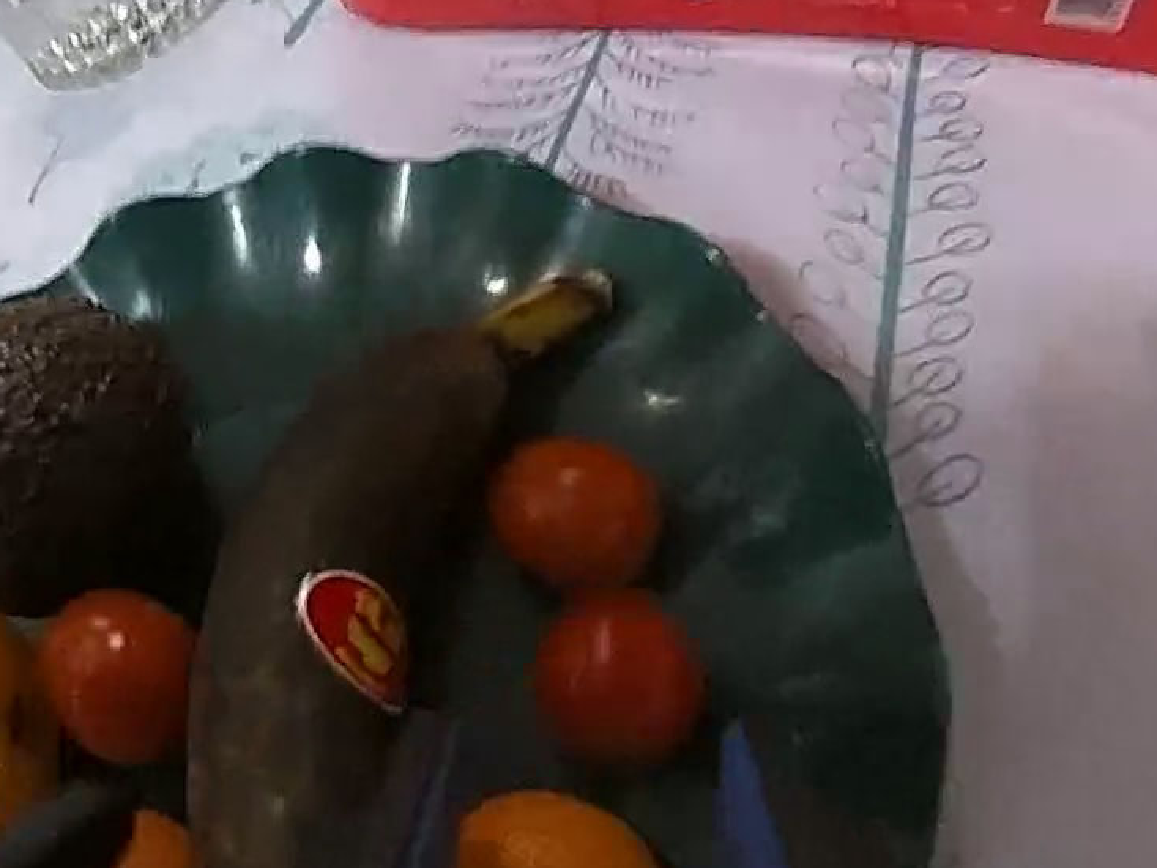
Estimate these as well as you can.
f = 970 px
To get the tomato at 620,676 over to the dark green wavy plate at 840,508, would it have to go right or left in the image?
Right

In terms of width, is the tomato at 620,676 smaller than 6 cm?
Yep

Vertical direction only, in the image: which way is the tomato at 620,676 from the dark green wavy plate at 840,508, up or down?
Down

